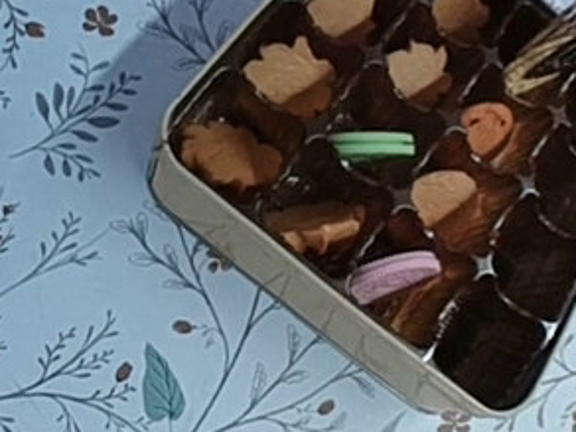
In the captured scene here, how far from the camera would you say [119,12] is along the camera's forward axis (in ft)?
0.99

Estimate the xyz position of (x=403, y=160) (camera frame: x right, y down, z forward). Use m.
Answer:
(0.047, -0.022, 0.271)

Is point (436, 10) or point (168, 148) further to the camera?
point (436, 10)

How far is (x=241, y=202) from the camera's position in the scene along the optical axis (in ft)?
0.85

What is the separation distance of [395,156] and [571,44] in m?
0.10

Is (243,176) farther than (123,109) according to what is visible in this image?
No

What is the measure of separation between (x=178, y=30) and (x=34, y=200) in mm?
105

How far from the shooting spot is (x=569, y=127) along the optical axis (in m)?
0.30

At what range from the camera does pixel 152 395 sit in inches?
10.54

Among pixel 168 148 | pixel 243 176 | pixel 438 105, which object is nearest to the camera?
pixel 168 148

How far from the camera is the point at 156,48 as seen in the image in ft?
0.99

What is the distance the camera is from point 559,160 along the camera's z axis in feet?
0.97

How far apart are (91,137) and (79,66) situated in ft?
0.12

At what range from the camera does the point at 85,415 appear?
259 millimetres

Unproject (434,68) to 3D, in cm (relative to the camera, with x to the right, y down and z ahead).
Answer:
(6.6, -6.4, 29.1)

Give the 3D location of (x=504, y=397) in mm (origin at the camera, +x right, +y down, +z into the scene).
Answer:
(87, 72, 254)

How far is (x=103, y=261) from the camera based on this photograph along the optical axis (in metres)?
0.27

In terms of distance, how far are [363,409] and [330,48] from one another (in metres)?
0.16

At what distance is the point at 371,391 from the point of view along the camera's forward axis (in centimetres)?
29.3

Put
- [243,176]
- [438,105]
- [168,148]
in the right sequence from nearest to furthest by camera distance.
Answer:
[168,148] → [243,176] → [438,105]

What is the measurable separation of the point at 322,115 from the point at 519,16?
117mm

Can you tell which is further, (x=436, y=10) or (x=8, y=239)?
(x=436, y=10)

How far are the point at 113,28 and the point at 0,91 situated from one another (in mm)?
61
